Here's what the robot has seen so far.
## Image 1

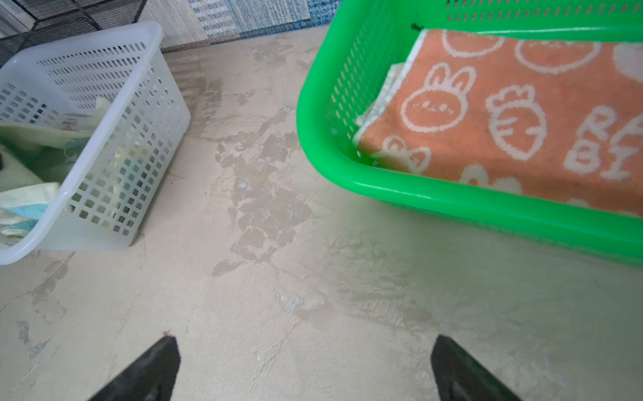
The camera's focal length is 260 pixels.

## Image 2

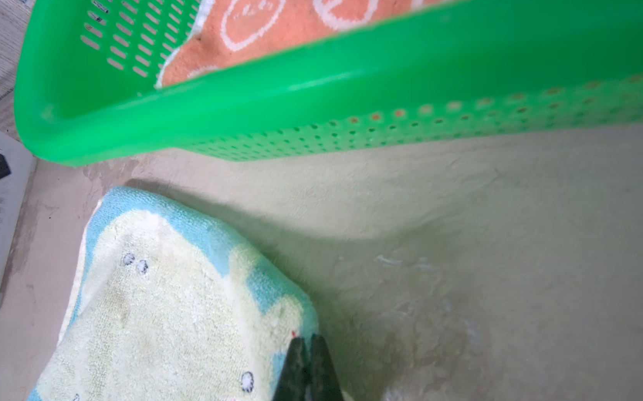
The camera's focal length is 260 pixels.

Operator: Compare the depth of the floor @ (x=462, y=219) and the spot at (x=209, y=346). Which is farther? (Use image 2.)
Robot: spot at (x=209, y=346)
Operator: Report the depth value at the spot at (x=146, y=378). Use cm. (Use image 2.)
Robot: 15.5
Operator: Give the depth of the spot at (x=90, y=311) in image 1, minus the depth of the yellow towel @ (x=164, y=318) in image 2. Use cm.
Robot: 11.6
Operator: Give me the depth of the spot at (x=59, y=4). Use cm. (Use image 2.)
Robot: 12.4
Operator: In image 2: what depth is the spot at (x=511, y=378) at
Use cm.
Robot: 10.3
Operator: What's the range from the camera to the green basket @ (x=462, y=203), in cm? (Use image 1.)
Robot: 12.5
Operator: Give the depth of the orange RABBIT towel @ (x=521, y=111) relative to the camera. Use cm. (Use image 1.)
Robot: 20.5
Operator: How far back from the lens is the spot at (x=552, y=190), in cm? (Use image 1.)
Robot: 17.9
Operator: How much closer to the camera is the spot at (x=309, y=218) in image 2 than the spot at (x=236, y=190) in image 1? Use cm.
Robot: 14.2
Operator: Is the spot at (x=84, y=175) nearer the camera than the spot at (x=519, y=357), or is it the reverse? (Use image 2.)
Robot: spot at (x=519, y=357)
